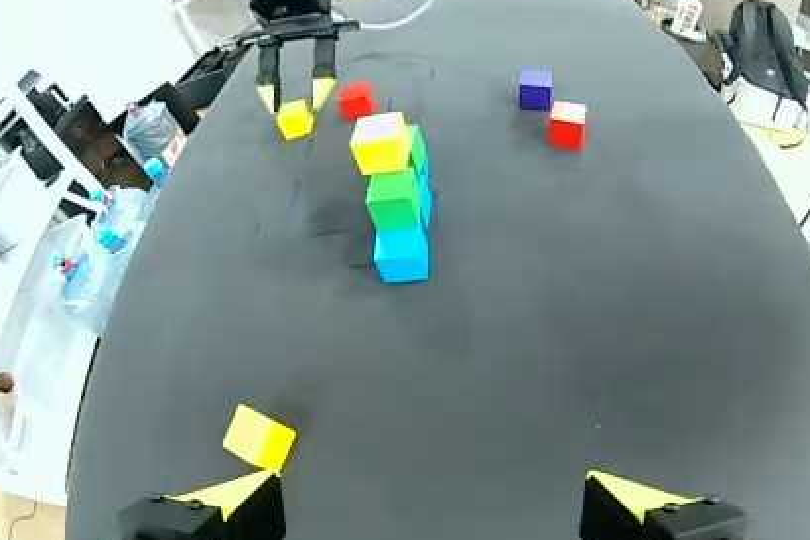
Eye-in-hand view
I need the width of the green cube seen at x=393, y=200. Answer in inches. approximately 1.3 in
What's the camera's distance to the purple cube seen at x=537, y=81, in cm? approximately 33.6 cm
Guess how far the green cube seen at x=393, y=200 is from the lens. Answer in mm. approximately 253 mm
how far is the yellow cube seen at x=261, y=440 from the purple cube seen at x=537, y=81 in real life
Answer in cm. approximately 37.8 cm
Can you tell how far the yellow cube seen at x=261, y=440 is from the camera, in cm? approximately 22.8 cm
